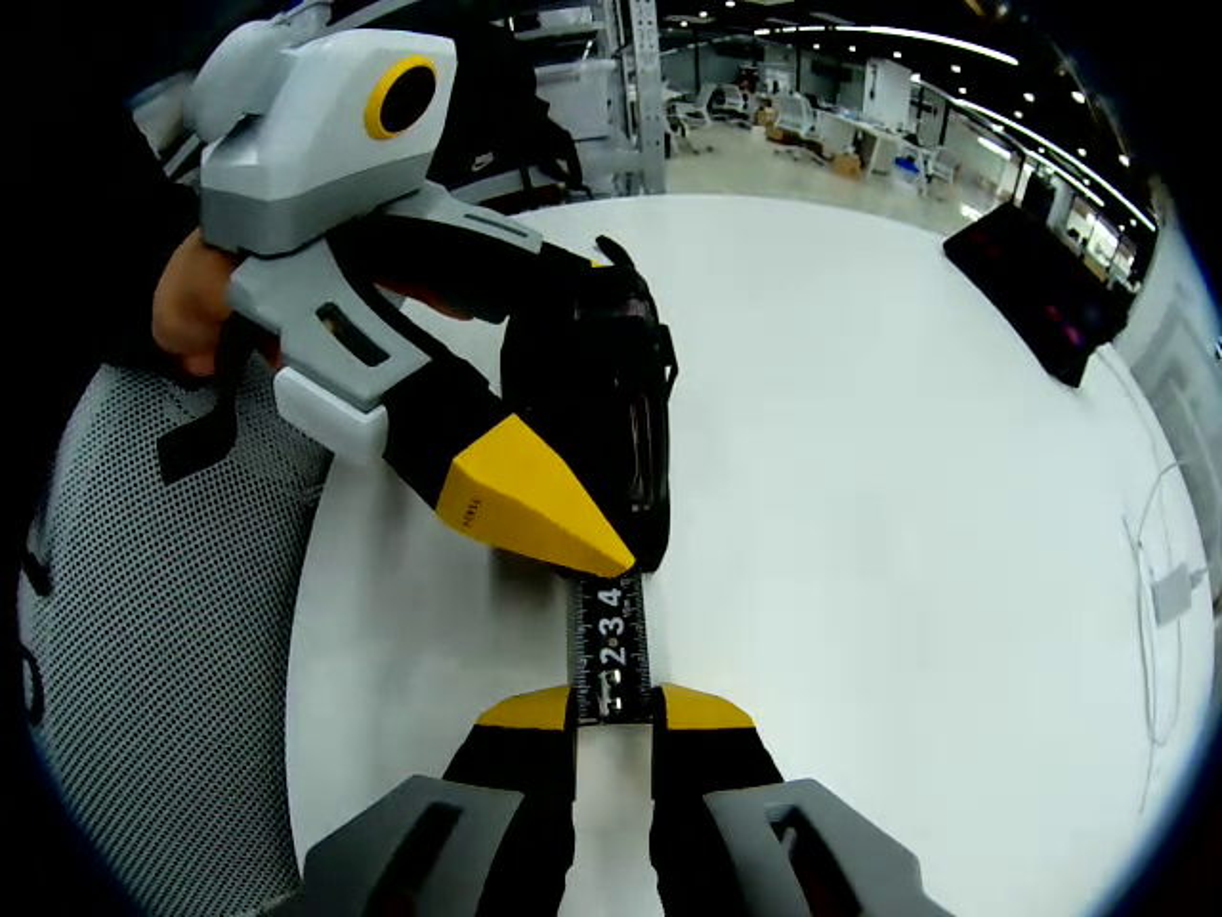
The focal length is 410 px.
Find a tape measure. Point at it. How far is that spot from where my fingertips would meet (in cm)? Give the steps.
Where the fingertips would meet: pixel (626, 670), depth ≈ 12.5 cm
Tape measure: pixel (608, 648), depth ≈ 11.2 cm
Ahead = object depth - fingertip depth = 11.2 - 12.5 = -1.3 cm
Right of the fingertips ≈ -0.6 cm
Down from the fingertips ≈ -1.4 cm
Distance = sqrt(ahead^2 + right^2 + down^2) = sqrt((-1.3)^2 + (-0.6)^2 + (-1.4)^2) = 2.0 cm
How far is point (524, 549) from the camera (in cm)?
9.7
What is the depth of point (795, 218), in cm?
31.1
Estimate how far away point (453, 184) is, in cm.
70.1
